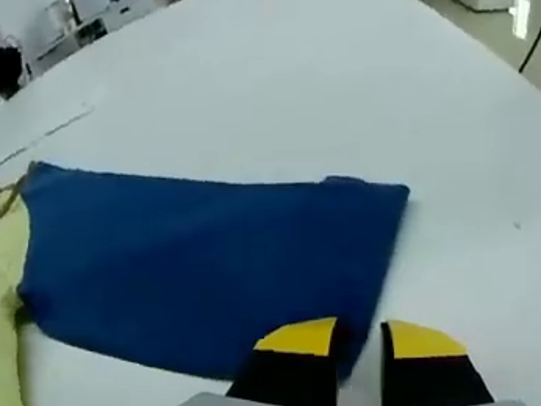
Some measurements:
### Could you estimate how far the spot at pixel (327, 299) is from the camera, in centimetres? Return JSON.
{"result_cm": 13}

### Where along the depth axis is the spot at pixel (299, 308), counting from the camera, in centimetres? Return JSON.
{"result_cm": 13}

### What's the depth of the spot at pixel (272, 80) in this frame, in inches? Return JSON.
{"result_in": 11}

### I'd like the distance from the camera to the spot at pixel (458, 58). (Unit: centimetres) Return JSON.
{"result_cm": 22}

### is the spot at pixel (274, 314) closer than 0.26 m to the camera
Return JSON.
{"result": true}

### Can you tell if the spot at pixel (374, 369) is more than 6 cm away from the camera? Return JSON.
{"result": true}

